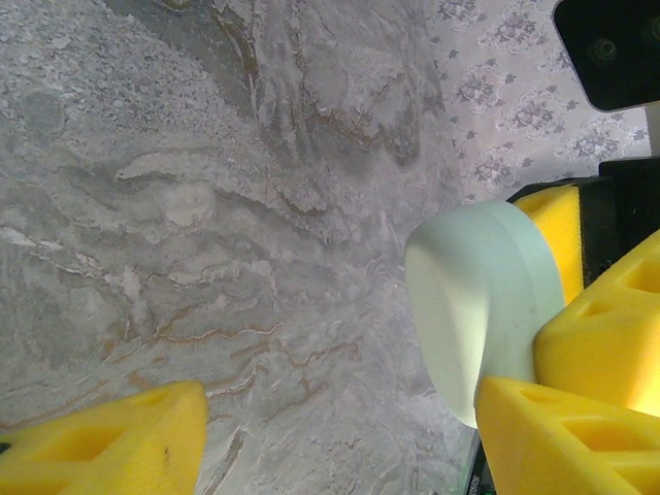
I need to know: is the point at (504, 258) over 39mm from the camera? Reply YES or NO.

YES

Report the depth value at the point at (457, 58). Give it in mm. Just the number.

572

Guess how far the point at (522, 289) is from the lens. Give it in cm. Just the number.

8.7

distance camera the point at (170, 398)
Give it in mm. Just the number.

79

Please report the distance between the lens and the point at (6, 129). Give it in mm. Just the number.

100

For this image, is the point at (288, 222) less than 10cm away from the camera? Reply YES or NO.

NO

